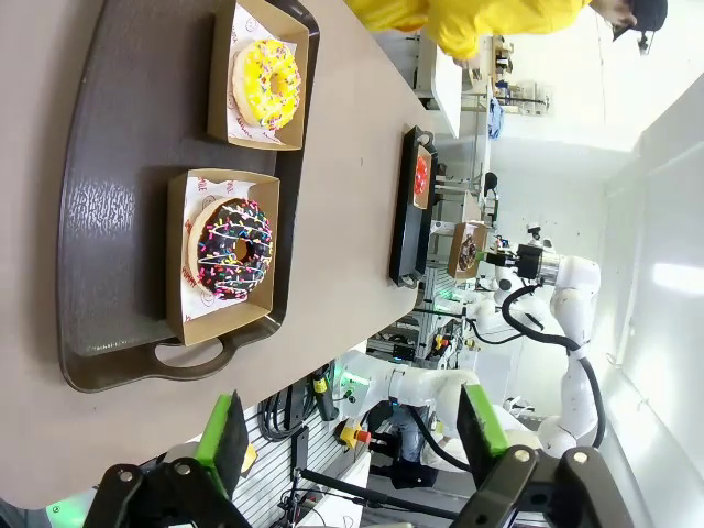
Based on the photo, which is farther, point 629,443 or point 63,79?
point 629,443

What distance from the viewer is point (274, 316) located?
1.496 feet

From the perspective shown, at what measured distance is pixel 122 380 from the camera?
26.0cm

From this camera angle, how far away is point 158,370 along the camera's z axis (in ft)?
0.97

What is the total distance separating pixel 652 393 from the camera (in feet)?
8.08

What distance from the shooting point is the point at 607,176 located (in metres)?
3.90

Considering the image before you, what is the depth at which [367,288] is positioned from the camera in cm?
80.5

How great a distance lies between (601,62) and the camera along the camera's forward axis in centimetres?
371.5

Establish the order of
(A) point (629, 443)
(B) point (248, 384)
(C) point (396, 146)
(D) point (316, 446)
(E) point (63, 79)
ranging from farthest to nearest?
(A) point (629, 443), (D) point (316, 446), (C) point (396, 146), (B) point (248, 384), (E) point (63, 79)

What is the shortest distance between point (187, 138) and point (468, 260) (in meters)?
0.77

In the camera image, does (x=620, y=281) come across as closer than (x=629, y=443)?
No

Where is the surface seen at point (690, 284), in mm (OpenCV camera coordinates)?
(2559, 115, 2208)

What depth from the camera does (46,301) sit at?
217 mm

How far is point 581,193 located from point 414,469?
3.55 m

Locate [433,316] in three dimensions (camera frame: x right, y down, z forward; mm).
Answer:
(587, 333, 2755)

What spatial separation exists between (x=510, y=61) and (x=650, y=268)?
308.3 centimetres

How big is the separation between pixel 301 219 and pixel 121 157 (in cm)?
28.7

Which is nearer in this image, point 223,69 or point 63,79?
point 63,79

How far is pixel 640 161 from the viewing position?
341.8cm

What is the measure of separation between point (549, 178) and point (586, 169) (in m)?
0.49

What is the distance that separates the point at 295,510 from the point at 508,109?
486.0 cm

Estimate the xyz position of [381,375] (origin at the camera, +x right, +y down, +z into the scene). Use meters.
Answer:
(0.086, 0.303, 1.101)

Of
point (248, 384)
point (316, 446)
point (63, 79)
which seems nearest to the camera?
point (63, 79)
